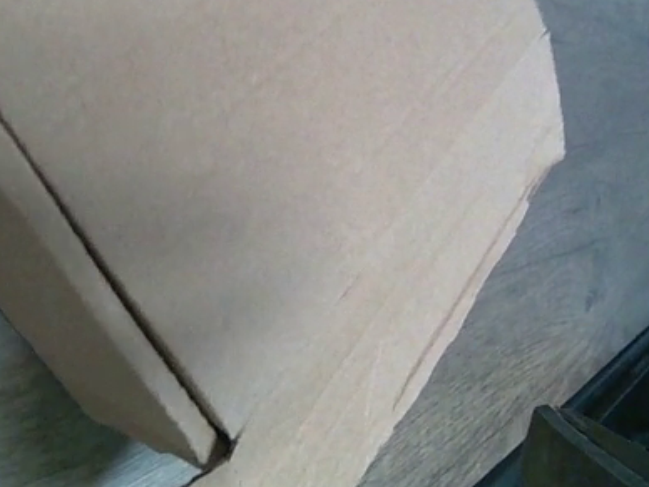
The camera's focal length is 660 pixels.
how far away is the spot at pixel (449, 184) from the camera in this shot
(Unit: cm)
Answer:
18.2cm
what is distance between the spot at pixel (158, 243) and the spot at pixel (72, 141)
(Unit: cm)
Answer:
2.3cm
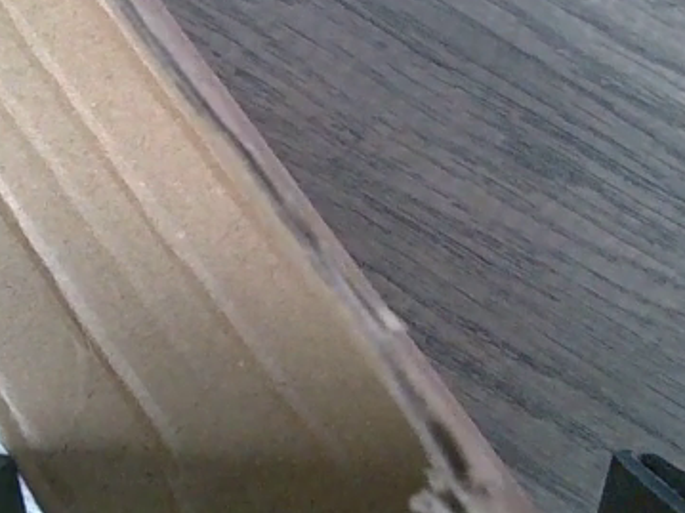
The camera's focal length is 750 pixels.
how far away is the spot at pixel (348, 300) from the camera in this shot
(Unit: cm)
Answer:
8.9cm
what is distance between the spot at pixel (348, 300) and the spot at pixel (228, 48)
(Unit: cm)
Answer:
12.9cm
